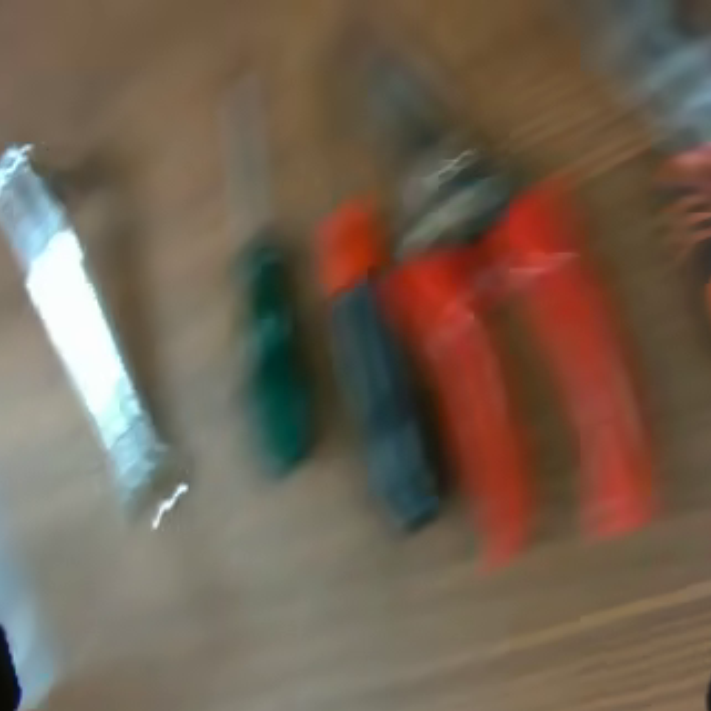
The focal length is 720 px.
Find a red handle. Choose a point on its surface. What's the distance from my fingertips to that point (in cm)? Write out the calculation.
Where the fingertips would meet: at (359, 660), depth ≈ 9.5 cm
Red handle: at (557, 289), depth ≈ 20.5 cm
Forward = object depth - fingertip depth = 20.5 - 9.5 = 11.0 cm
Right of the fingertips ≈ 5.6 cm
Down from the fingertips ≈ -6.5 cm
Total distance = √(forward² + right² + down²) = √(11.0² + 5.6² + (-6.5)²) = 14.0 cm
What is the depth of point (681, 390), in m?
0.20
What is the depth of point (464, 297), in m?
0.21
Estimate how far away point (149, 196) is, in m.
0.25
